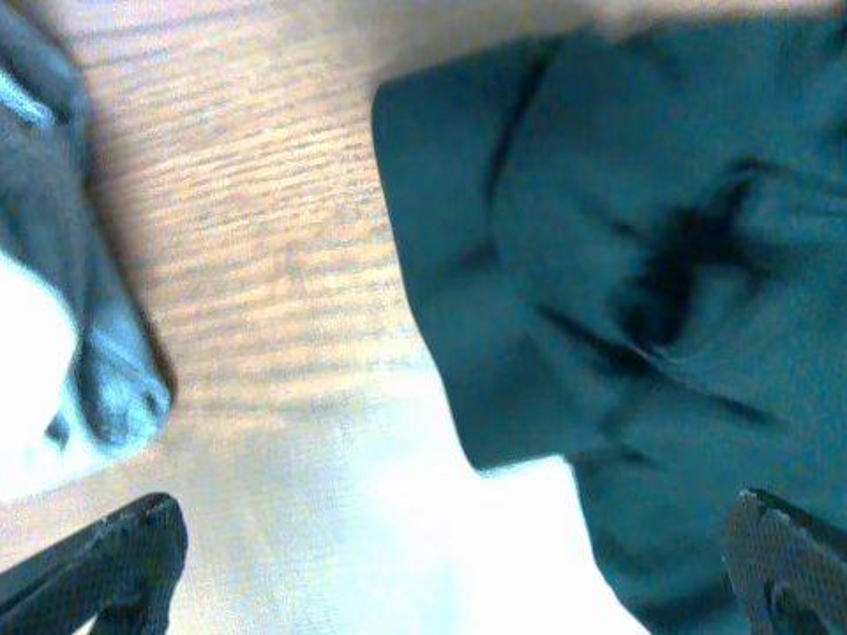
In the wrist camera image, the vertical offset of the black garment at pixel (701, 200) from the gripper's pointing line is 10 millimeters up.
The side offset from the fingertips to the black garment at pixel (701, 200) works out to 106 millimeters right.
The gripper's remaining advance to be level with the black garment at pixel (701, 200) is 172 millimeters.
